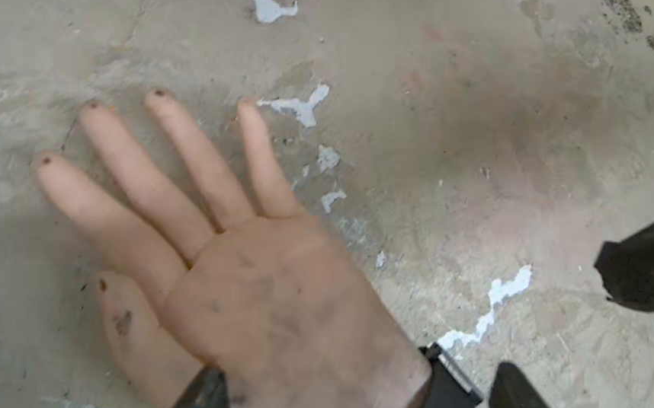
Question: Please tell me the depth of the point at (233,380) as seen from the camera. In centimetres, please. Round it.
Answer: 19cm

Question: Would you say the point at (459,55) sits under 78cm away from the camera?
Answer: yep

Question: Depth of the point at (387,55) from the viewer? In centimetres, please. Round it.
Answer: 34cm

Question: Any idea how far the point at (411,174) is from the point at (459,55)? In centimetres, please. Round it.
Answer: 11cm

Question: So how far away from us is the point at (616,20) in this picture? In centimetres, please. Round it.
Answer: 47cm

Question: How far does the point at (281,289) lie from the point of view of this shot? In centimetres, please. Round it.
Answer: 21cm

